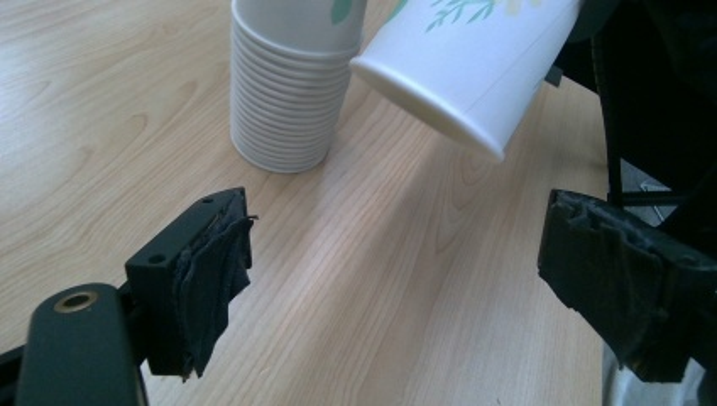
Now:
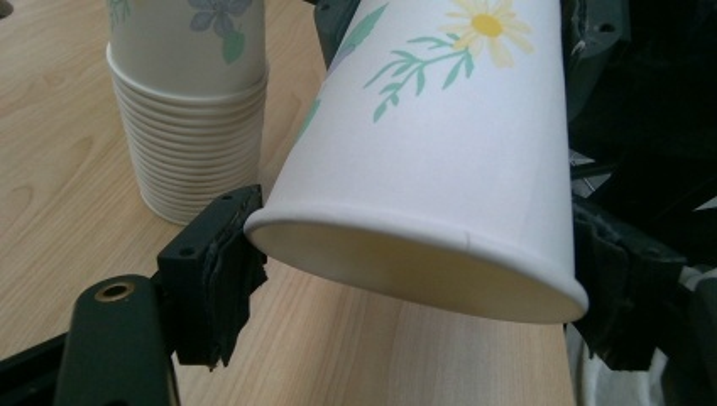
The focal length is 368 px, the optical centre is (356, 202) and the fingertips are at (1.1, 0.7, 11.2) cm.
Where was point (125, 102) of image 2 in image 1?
[239, 47]
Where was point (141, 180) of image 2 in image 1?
[235, 122]
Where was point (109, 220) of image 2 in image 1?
[203, 153]
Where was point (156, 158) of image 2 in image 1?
[253, 102]
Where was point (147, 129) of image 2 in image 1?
[252, 74]
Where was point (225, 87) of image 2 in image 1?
[327, 44]
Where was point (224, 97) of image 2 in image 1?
[324, 54]
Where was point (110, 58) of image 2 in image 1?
[234, 7]
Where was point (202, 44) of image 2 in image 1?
[315, 3]
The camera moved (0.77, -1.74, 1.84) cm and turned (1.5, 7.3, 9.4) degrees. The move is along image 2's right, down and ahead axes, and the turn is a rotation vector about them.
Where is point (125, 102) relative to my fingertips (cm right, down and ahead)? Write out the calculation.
Match in image 1: (239, 47)
Lens distortion: small
With the camera's turn undone = (239, 47) rotated by (-1.5, -7.3, -9.4) degrees = (162, 76)
Parallax in x = 162 - 125 = 37 px
Pixels from centre = 162 - 356 = -194 px
Depth = (focal length * move right - pixels from centre * move ahead) / parallax = (368 * 0.77 - (-194) * 1.84) / 37 = (283.36 - (-356.96)) / 37 = 640.32 / 37 = 17.3 cm
Right of the camera ~ -11.0 cm
Down from the camera ~ -4.8 cm
From the fingertips = (right, down, depth) - fingertips = (-11.0, -4.8, 17.3) - (1.1, 0.7, 11.2) = (-12.1, -5.5, 6.1) cm
Between the fingers? no
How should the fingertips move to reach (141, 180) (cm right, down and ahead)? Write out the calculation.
Match in image 1: (235, 122)
Lens distortion: small
With the camera's turn undone = (235, 122) rotated by (-1.5, -7.3, -9.4) degrees = (170, 154)
Parallax in x = 170 - 141 = 29 px
Pixels from centre = 170 - 356 = -186 px
Depth = (focal length * move right - pixels from centre * move ahead) / parallax = (368 * 0.77 - (-186) * 1.84) / 29 = (283.36 - (-342.24)) / 29 = 625.6 / 29 = 21.6 cm
Right of the camera ~ -12.8 cm
Down from the camera ~ -1.3 cm
From the fingertips = (right, down, depth) - fingertips = (-12.8, -1.3, 21.6) - (1.1, 0.7, 11.2) = (-13.9, -2.0, 10.4) cm
Between the fingers? no
